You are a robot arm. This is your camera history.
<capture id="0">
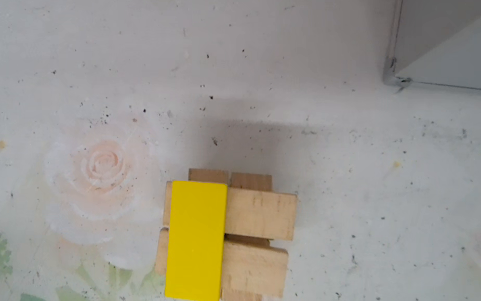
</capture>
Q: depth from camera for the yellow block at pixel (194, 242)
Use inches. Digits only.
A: 7.0
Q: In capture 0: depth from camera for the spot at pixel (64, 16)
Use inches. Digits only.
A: 10.5
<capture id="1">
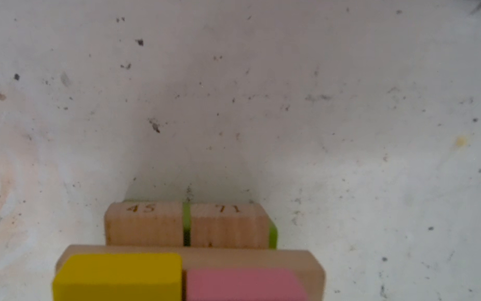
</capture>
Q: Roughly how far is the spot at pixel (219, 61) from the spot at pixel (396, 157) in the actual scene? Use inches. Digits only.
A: 3.3
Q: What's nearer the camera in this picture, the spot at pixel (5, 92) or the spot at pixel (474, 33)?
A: spot at pixel (5, 92)
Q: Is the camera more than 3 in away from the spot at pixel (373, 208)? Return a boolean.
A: true
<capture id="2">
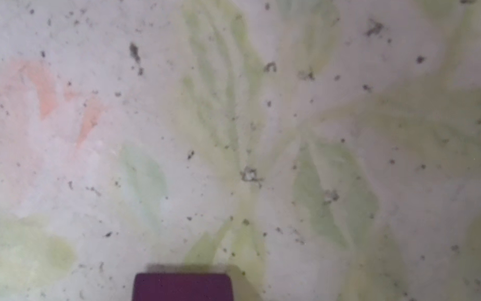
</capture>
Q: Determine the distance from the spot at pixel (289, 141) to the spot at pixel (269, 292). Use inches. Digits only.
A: 1.8
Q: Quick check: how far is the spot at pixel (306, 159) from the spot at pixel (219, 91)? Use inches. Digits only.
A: 1.3
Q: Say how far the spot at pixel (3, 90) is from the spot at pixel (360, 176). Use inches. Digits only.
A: 4.5
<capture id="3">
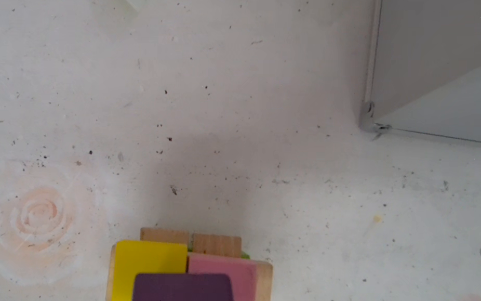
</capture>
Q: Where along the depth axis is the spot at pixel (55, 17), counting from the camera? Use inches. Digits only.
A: 8.8
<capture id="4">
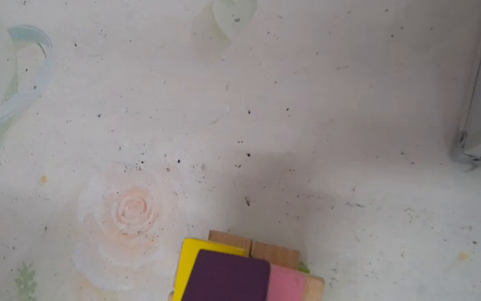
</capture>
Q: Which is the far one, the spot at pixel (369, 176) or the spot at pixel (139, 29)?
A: spot at pixel (139, 29)
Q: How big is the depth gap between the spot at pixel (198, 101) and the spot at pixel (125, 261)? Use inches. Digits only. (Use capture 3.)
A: 3.6
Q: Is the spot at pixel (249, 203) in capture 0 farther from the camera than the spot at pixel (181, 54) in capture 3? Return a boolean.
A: false
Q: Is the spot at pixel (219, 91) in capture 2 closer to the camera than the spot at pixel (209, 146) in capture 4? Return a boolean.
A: true
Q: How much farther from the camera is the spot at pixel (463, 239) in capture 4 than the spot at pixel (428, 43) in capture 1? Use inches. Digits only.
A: 2.7
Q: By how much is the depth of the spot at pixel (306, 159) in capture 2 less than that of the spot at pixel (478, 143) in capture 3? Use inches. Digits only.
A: 5.1
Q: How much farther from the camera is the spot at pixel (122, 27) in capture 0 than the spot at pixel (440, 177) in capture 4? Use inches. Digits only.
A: 1.4
